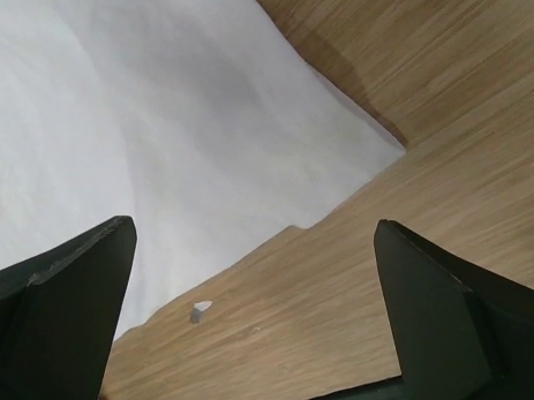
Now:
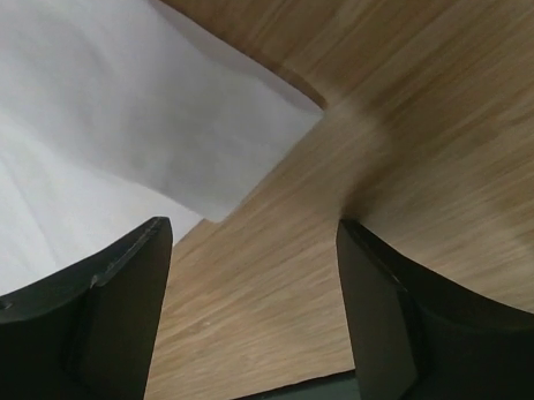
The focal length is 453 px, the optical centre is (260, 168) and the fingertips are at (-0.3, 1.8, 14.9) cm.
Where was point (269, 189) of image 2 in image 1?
[352, 205]
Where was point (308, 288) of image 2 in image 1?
[359, 296]
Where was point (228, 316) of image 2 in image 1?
[279, 322]
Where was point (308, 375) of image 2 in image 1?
[338, 386]
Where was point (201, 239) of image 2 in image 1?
[278, 246]
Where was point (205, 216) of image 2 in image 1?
[295, 223]
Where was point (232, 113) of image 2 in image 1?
[337, 144]
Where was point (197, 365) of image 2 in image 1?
[233, 374]
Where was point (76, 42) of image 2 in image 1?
[239, 78]
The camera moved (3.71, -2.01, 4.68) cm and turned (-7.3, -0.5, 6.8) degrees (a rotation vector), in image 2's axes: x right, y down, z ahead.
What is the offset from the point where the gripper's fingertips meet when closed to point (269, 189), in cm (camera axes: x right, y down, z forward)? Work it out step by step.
Same point in image 1: (352, 205)
Lens distortion: small
Corrected for the turn = (352, 205) rotated by (7.3, 0.5, -6.8) degrees = (356, 136)
Parallax in x = 356 - 269 = 87 px
Pixels from centre = 356 - 260 = 96 px
Depth = (focal length * move right - pixels from centre * move ahead) / parallax = (453 * 3.71 - 96 * 4.68) / 87 = (1680.63 - 449.28) / 87 = 1231.35 / 87 = 14.2 cm
Right of the camera = (x - centre x) * depth / focal length = (269 - 260) * 14.2 / 453 = 0.3 cm
Down from the camera = (y - centre y) * depth / focal length = (189 - 168) * 14.2 / 453 = 0.7 cm
Offset = (right, down, depth) - fingertips = (0.3, 0.7, 14.2) - (-0.3, 1.8, 14.9) = (0.6, -1.1, -0.7) cm
Between the fingers? maybe
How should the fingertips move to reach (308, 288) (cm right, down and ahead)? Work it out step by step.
Same point in image 1: (359, 296)
Lens distortion: small
Corrected for the turn = (359, 296) rotated by (7.3, 0.5, -6.8) degrees = (371, 223)
Parallax in y = 223 - 288 = -65 px
Pixels from centre = 223 - 168 = 55 px
Depth = (focal length * move down - pixels from centre * move ahead) / parallax = (453 * (-2.01) - 55 * 4.68) / (-65) = (-910.53 - 257.4) / (-65) = -1167.93 / (-65) = 18.0 cm
Right of the camera = (x - centre x) * depth / focal length = (308 - 260) * 18.0 / 453 = 1.9 cm
Down from the camera = (y - centre y) * depth / focal length = (288 - 168) * 18.0 / 453 = 4.8 cm
Offset = (right, down, depth) - fingertips = (1.9, 4.8, 18.0) - (-0.3, 1.8, 14.9) = (2.2, 3.0, 3.1) cm
Between the fingers? no
